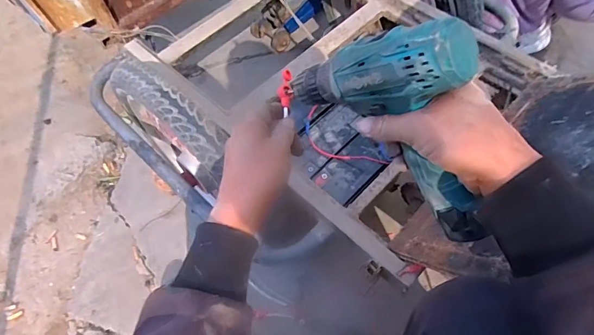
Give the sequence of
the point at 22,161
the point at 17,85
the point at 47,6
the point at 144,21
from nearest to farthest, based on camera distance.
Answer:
1. the point at 47,6
2. the point at 144,21
3. the point at 22,161
4. the point at 17,85

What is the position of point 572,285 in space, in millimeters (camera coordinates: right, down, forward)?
(166, 71, 231)

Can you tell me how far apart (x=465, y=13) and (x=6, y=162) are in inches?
47.74

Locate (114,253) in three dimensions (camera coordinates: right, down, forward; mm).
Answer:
(-426, 201, 893)

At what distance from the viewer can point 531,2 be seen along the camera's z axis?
89.8 cm

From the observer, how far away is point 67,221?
0.975 meters

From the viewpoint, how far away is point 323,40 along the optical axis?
795 mm

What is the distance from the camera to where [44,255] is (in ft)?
3.032

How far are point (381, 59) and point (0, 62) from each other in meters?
1.414

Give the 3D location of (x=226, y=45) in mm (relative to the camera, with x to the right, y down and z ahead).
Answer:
(-217, -377, 1184)

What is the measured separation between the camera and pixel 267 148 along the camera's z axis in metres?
0.370

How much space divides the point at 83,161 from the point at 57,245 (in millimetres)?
230

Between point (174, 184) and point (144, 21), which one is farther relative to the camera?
point (144, 21)

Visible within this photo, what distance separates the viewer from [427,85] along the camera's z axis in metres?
0.277

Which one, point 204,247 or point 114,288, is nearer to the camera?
point 204,247

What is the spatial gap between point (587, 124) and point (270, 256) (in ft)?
1.574

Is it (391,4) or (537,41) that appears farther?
(537,41)

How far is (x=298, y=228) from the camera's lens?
57.8 centimetres

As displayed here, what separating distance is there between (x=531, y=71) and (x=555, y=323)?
58.9cm

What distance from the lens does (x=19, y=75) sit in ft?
3.998

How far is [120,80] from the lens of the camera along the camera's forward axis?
0.588 m

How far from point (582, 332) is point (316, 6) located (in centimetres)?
111.2

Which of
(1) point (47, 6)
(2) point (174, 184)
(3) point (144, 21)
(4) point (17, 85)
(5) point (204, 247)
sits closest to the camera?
(5) point (204, 247)
